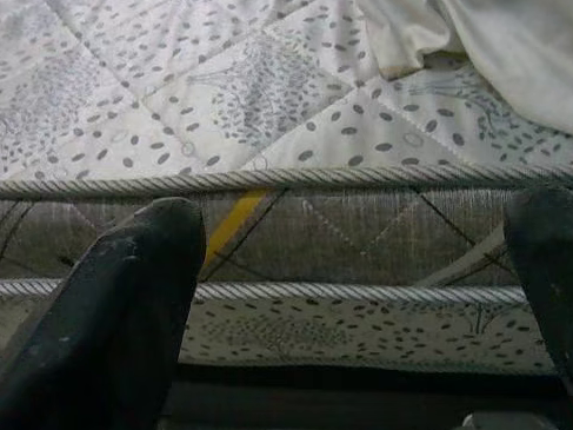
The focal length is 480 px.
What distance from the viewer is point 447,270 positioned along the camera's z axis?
0.822 feet

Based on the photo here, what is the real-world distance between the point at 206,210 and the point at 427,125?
0.417ft

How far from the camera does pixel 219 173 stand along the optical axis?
0.259 metres

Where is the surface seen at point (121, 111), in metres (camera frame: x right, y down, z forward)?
(-0.104, -0.066, 0.309)

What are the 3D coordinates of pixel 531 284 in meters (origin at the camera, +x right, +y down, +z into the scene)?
(0.046, 0.013, 0.086)

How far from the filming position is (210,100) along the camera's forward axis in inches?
11.74

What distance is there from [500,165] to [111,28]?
308mm

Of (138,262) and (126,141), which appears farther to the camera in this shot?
(126,141)

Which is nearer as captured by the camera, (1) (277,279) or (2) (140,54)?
(1) (277,279)

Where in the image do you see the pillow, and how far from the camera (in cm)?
[558, 12], 21.6 cm

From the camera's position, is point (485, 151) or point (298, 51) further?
point (298, 51)

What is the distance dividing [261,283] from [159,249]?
8.04 inches

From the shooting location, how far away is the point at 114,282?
0.067 meters

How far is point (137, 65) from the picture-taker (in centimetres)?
33.8

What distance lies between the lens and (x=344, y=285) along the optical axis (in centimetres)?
27.1

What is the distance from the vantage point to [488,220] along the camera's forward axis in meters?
0.229

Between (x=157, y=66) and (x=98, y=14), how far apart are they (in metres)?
0.108

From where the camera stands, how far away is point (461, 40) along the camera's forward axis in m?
0.262
